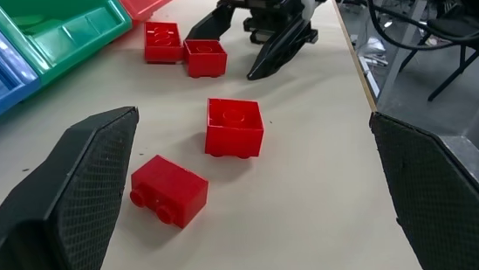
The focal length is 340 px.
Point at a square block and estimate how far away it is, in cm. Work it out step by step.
Pixel: (205, 54)
Endpoints: (185, 58), (226, 58)
Size in pixels = 226 - 185 = 41 px
Physical size ≈ 3.4 cm
Distance from the camera = focal length * physical size / size in pixels = 340 * 3.4 / 41 = 28.2 cm
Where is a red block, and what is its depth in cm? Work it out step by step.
Pixel: (166, 189)
Endpoints: (132, 174), (199, 208)
Size in pixels = sqrt((199 - 132)^2 + (208 - 174)^2) = 75 px
Physical size ≈ 3.6 cm
Distance from the camera = focal length * physical size / size in pixels = 340 * 3.6 / 75 = 16.3 cm
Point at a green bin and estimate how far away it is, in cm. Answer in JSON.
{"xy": [59, 37], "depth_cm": 23.4}
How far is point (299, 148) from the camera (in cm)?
22.0
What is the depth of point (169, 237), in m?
0.153
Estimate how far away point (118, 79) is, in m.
0.272
